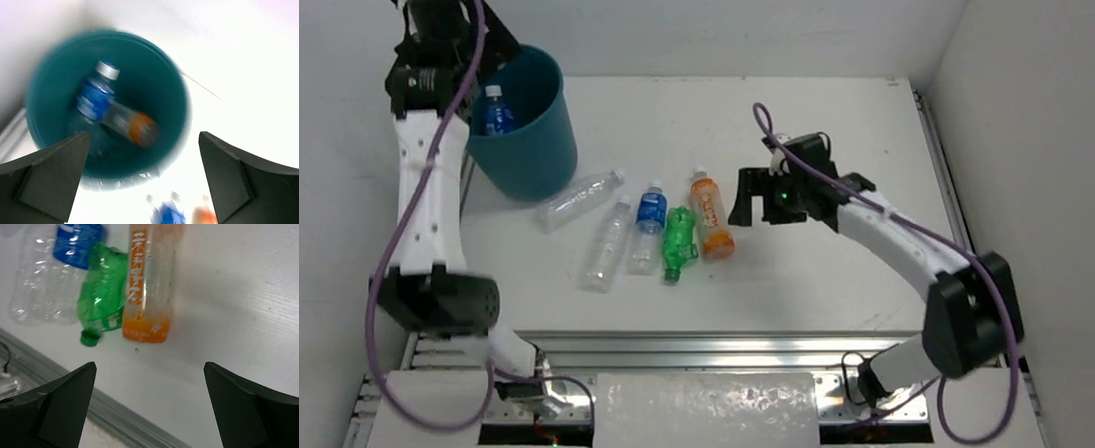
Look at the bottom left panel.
- the orange bottle near (147, 284) distance from fingertips (centimeters): 11
